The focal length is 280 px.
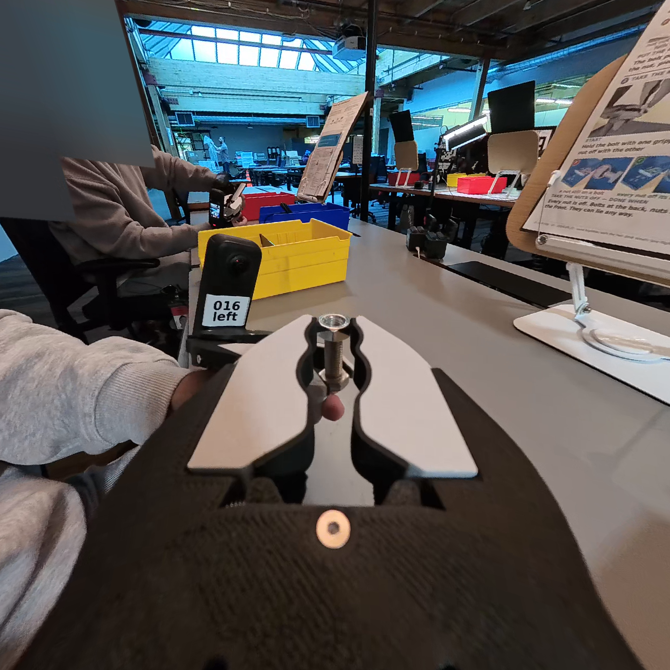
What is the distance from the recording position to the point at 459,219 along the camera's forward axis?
2.149 meters

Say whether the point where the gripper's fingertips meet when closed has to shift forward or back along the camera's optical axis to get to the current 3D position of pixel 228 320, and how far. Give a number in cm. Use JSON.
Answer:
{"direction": "forward", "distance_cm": 11.9}

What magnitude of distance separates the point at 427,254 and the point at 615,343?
0.461 metres

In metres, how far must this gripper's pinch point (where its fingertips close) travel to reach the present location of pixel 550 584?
0.116

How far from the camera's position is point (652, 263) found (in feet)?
0.910

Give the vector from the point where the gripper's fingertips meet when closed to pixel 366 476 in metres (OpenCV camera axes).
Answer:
(0.009, 0.046, -0.069)

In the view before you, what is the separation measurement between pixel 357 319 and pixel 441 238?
0.713m

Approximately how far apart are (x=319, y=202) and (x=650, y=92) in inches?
42.69

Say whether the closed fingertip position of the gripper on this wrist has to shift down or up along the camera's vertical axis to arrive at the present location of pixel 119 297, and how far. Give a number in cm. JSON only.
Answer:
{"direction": "up", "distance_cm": 12.4}

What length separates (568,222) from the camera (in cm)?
34.9

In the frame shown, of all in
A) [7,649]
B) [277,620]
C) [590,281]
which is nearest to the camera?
[277,620]

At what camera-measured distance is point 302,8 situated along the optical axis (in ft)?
15.746

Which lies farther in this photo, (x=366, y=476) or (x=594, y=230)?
(x=594, y=230)

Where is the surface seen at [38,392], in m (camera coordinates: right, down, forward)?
(-0.273, 0.053, 0.259)

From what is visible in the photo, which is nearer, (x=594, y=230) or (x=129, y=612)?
(x=129, y=612)

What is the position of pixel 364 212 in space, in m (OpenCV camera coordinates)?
(0.180, -0.756, 1.733)

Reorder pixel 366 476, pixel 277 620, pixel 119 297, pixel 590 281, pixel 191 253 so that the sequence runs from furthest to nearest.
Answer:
1. pixel 590 281
2. pixel 119 297
3. pixel 191 253
4. pixel 366 476
5. pixel 277 620

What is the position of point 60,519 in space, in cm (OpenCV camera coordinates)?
(-21.8, 14.6, 22.4)

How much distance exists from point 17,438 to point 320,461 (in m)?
0.276

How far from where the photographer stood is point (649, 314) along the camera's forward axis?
47.9 cm

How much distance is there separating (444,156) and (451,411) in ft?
11.035

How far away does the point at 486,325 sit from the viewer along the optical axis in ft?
1.512

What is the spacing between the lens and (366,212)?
1739mm

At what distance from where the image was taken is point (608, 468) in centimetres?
24.7

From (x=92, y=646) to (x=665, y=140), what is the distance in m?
0.511

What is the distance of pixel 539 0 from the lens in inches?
195.52

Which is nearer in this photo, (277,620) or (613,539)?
(277,620)
